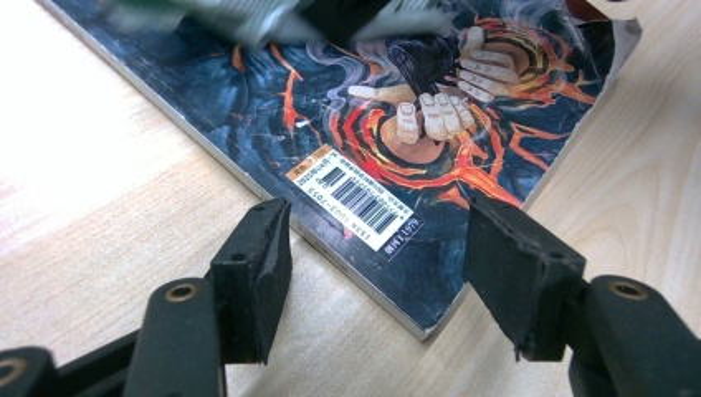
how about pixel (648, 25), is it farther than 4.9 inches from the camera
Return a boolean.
True
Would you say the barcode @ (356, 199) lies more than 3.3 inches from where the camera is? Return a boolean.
True
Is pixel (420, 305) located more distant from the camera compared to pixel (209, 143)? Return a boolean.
False
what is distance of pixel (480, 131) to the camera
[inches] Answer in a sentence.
From where the picture was taken, pixel (480, 131) is about 5.5 inches away.
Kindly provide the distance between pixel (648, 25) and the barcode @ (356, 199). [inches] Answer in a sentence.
The distance separating pixel (648, 25) and the barcode @ (356, 199) is roughly 9.5 inches.
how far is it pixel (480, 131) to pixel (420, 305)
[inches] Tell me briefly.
The distance from pixel (480, 131) to pixel (420, 305) is 2.9 inches.
